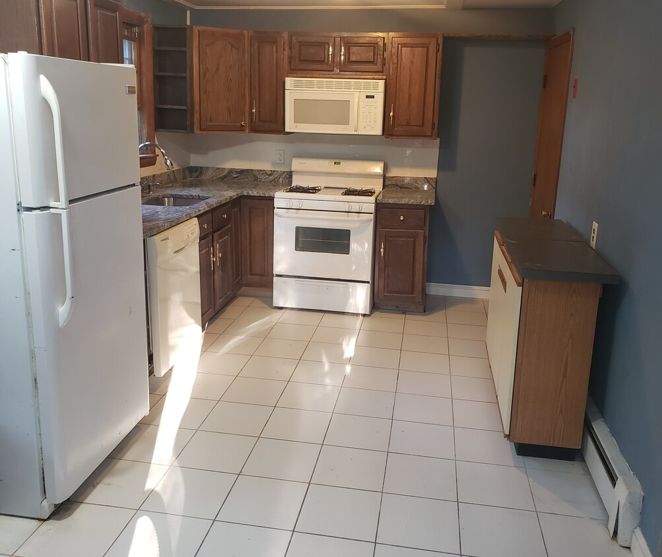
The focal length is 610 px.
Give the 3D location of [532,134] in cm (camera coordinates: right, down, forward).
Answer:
(153, -109, 460)

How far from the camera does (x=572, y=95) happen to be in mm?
3605

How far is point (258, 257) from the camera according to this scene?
472 centimetres

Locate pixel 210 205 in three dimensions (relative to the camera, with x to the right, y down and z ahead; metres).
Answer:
(-0.77, -0.46, 3.85)

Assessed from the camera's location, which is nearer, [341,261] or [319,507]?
[319,507]

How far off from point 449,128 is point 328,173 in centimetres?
101

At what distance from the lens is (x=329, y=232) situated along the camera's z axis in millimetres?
4398

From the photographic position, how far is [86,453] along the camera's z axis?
2326mm

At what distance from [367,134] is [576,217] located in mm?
1779

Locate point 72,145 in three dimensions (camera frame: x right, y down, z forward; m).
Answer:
(-0.88, -0.45, 2.07)

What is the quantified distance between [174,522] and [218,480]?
29cm

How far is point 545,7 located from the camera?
436cm

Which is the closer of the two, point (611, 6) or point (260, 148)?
point (611, 6)

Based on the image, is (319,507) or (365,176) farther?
(365,176)

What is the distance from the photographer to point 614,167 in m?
2.62

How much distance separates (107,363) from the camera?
241 cm

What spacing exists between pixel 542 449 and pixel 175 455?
1604 millimetres

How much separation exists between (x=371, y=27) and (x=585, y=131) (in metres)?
2.08

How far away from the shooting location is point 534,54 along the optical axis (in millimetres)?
4465

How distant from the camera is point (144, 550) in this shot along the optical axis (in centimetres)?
206

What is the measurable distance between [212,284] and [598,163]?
249cm

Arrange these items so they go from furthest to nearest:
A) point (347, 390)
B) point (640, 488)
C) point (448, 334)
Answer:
point (448, 334)
point (347, 390)
point (640, 488)

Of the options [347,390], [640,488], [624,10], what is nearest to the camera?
[640,488]
